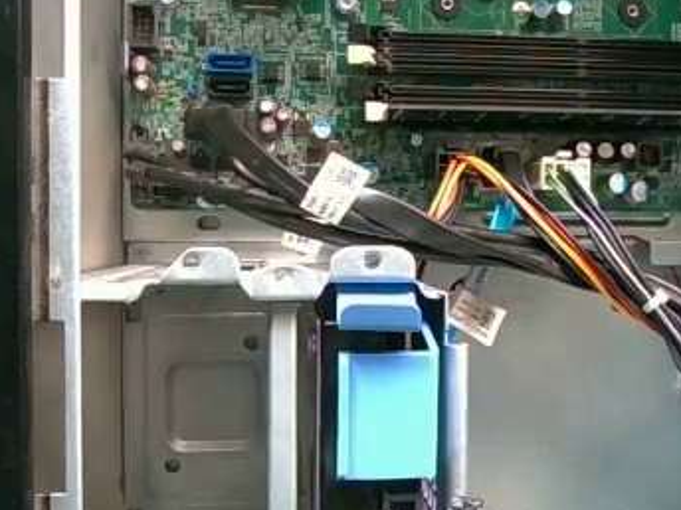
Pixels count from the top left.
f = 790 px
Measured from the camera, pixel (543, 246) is 10 inches away.
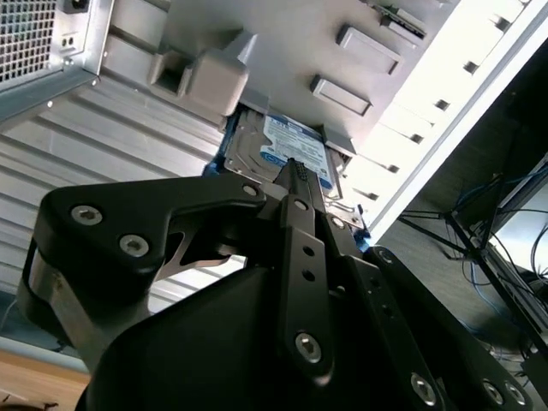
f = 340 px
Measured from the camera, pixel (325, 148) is 12 inches away.
